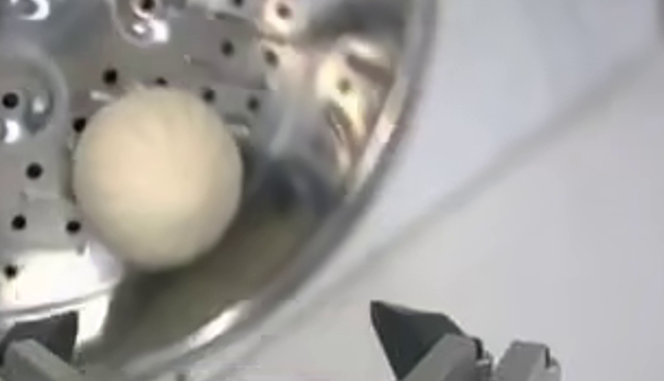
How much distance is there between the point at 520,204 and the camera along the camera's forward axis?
631 millimetres

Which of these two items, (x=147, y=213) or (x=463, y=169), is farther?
(x=463, y=169)

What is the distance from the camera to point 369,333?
55.4 cm

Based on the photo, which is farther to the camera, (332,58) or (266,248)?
(332,58)

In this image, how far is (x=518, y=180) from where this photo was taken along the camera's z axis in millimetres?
659

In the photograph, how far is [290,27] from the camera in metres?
0.337

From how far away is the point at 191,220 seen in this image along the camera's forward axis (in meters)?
0.294

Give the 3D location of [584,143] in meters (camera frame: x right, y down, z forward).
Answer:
(0.214, -0.042, 0.676)

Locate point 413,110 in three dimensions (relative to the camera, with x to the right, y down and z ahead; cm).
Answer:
(3.3, -3.4, 31.4)

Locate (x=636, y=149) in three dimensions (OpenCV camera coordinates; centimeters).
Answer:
(24.6, -3.5, 65.1)

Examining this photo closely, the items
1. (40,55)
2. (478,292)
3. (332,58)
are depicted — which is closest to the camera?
(40,55)

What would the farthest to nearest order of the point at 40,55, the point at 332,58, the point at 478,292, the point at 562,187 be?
1. the point at 562,187
2. the point at 478,292
3. the point at 332,58
4. the point at 40,55

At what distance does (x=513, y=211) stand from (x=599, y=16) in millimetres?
208

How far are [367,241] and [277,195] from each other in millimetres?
290

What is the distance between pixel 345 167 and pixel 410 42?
59 mm

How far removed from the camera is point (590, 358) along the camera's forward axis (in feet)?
1.609

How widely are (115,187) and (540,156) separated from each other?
475 millimetres

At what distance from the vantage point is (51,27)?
0.277 metres

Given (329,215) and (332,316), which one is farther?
(332,316)

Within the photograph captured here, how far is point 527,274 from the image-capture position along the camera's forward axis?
1.847 feet

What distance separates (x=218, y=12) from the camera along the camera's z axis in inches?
12.50

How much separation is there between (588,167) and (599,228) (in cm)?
8.3

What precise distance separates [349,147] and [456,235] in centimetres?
32.2
